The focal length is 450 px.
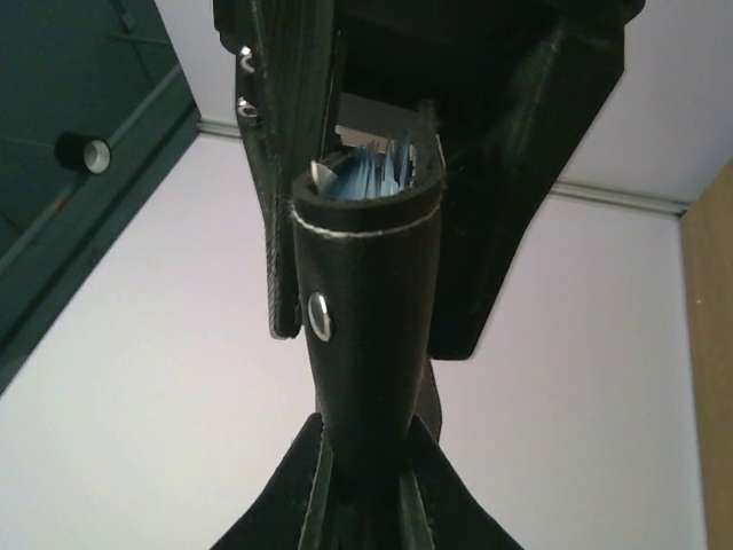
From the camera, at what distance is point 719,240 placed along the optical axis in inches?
23.74

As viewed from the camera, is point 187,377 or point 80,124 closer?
point 187,377

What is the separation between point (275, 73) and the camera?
81mm

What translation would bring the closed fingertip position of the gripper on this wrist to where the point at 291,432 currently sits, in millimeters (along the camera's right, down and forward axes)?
(-98, 167, 497)

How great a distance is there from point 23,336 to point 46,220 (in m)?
0.62

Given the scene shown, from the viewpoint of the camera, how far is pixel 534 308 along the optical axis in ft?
2.28

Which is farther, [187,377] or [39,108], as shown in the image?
[39,108]

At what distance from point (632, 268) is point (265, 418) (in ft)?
2.03

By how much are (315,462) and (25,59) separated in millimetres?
2916

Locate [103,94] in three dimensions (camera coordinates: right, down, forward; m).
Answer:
(-1.505, -1.067, 2.561)

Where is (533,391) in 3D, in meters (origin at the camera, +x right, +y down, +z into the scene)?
(0.234, 0.155, 0.622)

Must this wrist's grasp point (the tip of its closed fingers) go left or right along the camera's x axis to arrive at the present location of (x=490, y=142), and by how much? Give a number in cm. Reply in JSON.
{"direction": "right", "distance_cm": 2.6}

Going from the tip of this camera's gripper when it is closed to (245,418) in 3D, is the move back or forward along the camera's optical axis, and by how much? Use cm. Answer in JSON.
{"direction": "forward", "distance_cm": 50.9}

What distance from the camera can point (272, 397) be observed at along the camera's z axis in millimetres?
619

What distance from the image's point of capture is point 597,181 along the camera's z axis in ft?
2.58

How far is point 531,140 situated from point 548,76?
0.040 ft

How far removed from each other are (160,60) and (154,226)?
259.1 cm

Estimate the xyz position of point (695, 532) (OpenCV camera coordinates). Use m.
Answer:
(0.381, 0.290, 0.513)

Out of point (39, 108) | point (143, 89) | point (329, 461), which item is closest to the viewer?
point (329, 461)

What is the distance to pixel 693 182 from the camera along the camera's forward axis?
73.0 cm

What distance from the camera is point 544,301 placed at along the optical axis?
70.0 cm

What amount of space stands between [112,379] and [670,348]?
80.9 cm

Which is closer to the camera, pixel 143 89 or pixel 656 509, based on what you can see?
pixel 656 509

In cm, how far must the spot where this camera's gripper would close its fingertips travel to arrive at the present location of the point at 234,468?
54.3

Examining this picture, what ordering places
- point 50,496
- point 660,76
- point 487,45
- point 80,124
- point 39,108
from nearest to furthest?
point 487,45 < point 50,496 < point 660,76 < point 39,108 < point 80,124

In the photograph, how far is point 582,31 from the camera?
0.08 meters

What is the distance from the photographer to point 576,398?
614 mm
